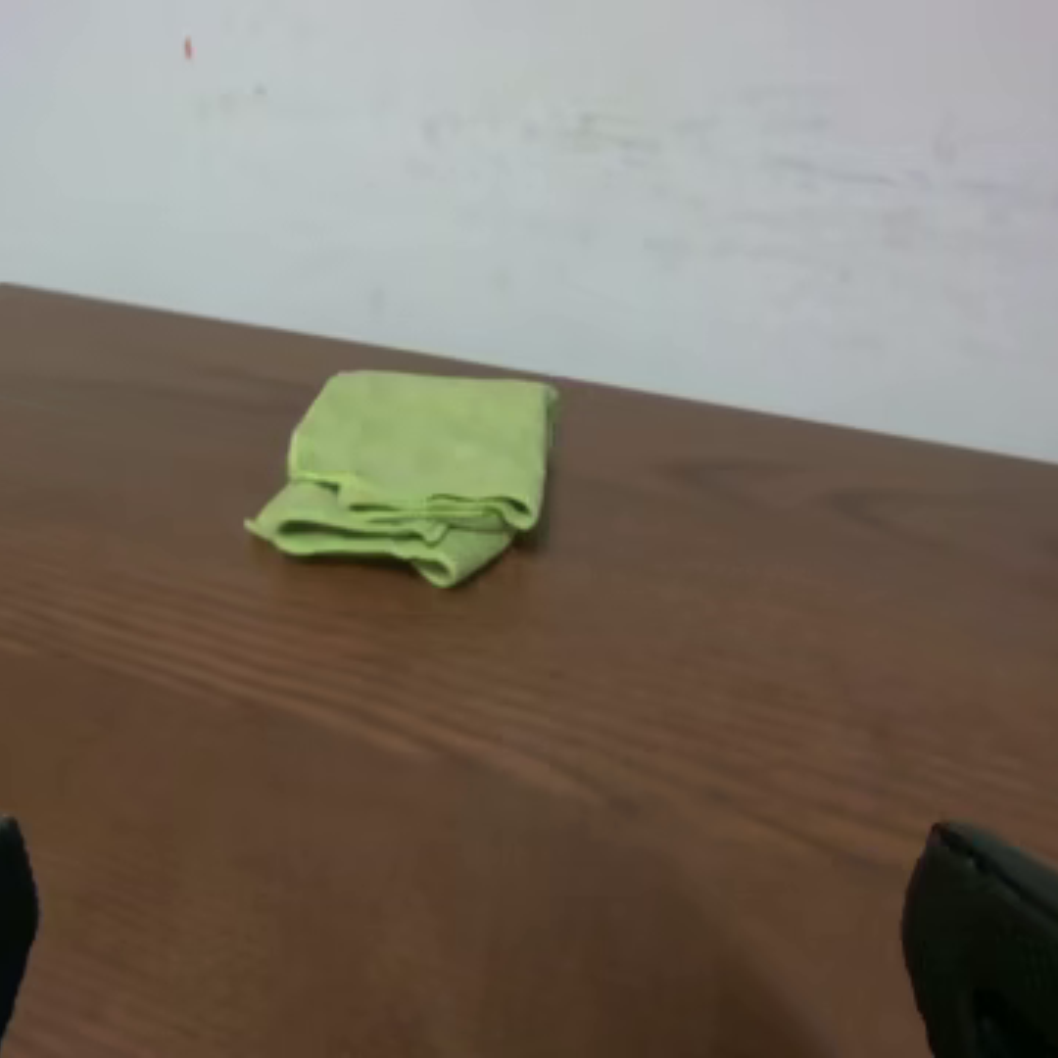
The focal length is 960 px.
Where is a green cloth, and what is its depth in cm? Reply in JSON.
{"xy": [418, 451], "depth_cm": 44.9}
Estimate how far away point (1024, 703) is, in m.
0.380
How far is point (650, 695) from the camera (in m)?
0.372
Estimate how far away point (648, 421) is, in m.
0.580
